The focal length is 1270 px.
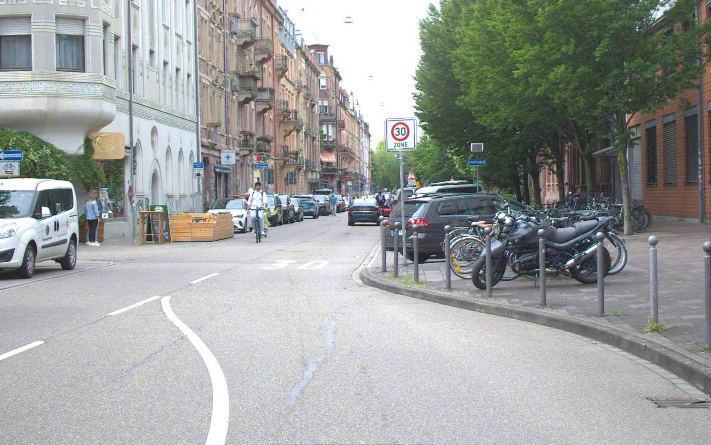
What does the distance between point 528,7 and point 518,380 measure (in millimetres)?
24628

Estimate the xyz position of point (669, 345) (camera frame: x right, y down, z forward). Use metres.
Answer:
(2.99, 1.20, 11.97)

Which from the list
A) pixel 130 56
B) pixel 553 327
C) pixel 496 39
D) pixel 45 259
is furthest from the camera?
pixel 130 56

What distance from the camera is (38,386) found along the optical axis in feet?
34.1

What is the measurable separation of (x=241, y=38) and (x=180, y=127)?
19926 mm

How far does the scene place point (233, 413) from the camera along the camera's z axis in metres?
9.13

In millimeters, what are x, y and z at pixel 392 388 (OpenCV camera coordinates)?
(319, 1364, 10248)

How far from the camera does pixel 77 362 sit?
11.8 meters

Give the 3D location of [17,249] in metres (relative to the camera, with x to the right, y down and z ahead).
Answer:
(-6.03, 0.56, 22.78)

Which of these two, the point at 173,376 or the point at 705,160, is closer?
the point at 173,376

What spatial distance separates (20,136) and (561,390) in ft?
106

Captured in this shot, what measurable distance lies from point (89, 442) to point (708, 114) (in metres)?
36.0

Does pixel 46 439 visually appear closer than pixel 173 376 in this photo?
Yes

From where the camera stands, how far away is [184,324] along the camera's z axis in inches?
599

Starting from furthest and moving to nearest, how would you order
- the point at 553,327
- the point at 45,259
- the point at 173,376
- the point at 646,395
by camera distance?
the point at 45,259 > the point at 553,327 > the point at 173,376 > the point at 646,395

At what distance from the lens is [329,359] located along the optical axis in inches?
473

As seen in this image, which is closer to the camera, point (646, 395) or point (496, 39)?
point (646, 395)

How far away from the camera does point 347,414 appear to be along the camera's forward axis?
9056mm

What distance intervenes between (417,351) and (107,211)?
2867 cm

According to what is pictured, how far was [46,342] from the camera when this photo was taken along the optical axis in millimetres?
13290

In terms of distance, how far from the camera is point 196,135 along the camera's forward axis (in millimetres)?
60050

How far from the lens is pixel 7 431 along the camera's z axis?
27.7 ft

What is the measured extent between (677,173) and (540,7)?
49.7 feet
